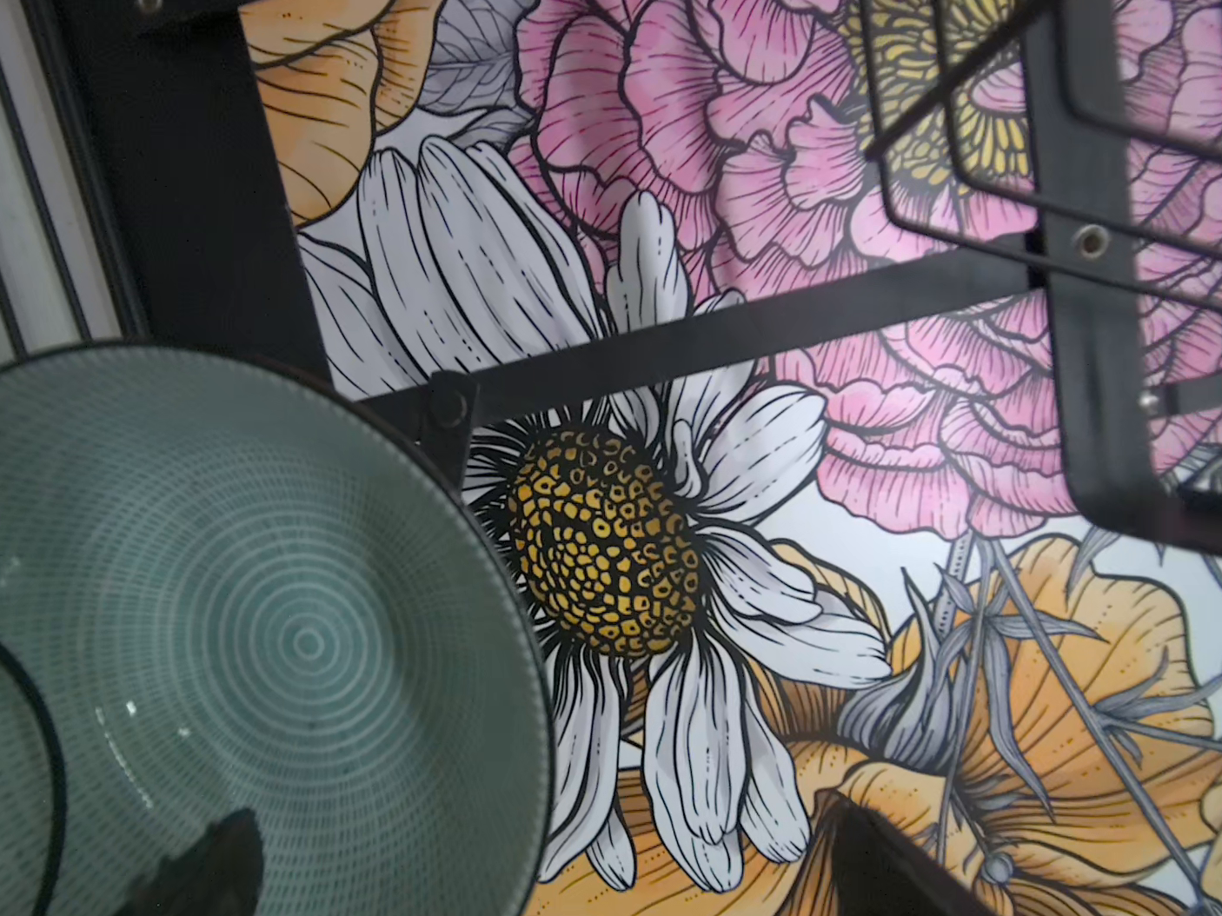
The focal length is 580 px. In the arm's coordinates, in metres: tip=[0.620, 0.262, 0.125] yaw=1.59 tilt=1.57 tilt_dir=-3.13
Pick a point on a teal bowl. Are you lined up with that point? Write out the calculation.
Teal bowl: at (246, 594)
Spot straight below the gripper: (502, 848)
Gap right in the image ≈ -0.032 m
Gap up in the image ≈ 0.037 m
Image right, in the arm's axes = (cos(yaw), sin(yaw)) = (cos(1.59), sin(1.59)) = (-0.019, 1.000)
Image up, in the arm's axes = (-sin(yaw), cos(yaw)) = (-1.000, -0.019)
Move = gap right * image right + gap up * image up = -0.032 * (-0.019, 1.000) + 0.037 * (-1.000, -0.019) = (-0.036, -0.033) m
Target = tip + move = (0.620, 0.262) + (-0.036, -0.033) = (0.584, 0.229) m
Distance to move = sqrt((-0.036)^2 + (-0.033)^2) = 0.049 m
Lined up (within 0.02 m)? 0.049 >= 0.02, so no
